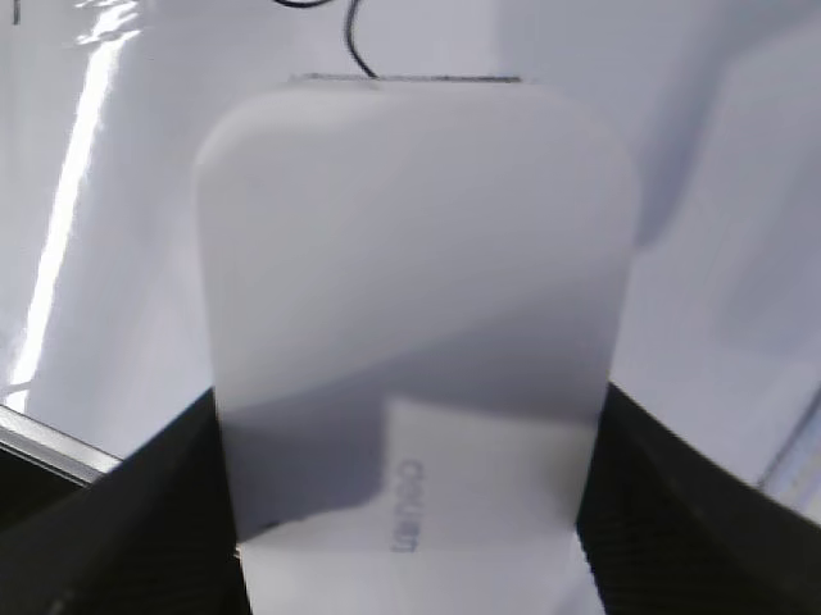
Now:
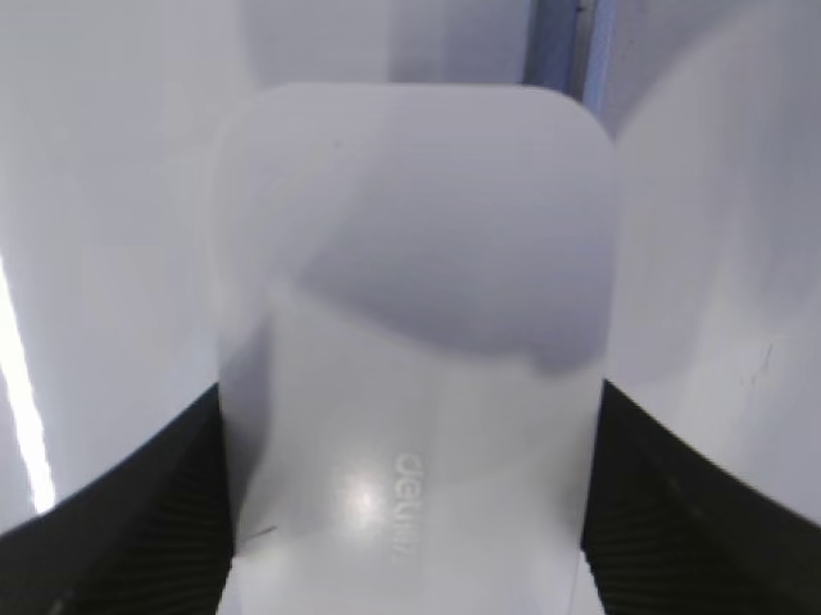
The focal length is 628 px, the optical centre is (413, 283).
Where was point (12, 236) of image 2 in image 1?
[624, 31]
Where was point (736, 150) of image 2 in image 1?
out of view
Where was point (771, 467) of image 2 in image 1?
out of view
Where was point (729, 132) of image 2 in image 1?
out of view
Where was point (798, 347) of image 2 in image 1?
out of view
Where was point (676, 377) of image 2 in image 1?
out of view
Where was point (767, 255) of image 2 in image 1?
out of view
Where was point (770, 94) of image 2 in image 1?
out of view
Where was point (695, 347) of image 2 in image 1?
out of view
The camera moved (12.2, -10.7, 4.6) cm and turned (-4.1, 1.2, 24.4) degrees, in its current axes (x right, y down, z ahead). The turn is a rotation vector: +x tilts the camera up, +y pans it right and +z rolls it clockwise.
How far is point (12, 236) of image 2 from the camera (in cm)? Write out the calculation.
In image 1: (624, 31)
Lens distortion: small
Without the rotation = (624, 31) rotated by (4.1, -1.2, -24.4) degrees = (481, -85)
Parallax in x = 481 - 12 = 469 px
Pixels from centre = 481 - 413 = 68 px
Depth = (focal length * move right - pixels from centre * move ahead) / parallax = (628 * 12.2 - 68 * 4.6) / 469 = (7661.6 - 312.8) / 469 = 7348.8 / 469 = 15.7 cm
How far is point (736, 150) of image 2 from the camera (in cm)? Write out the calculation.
In image 1: out of view, so can't triangulate
Depth by eye ~ 16.0 cm
